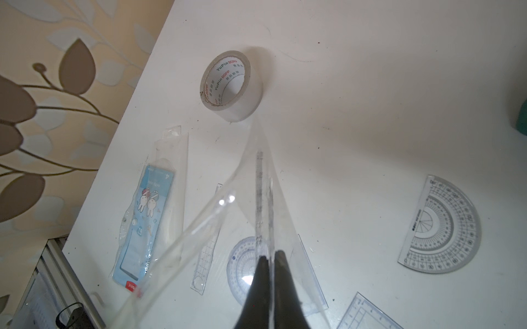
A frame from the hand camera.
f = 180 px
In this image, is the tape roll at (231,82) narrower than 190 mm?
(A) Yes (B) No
(A) Yes

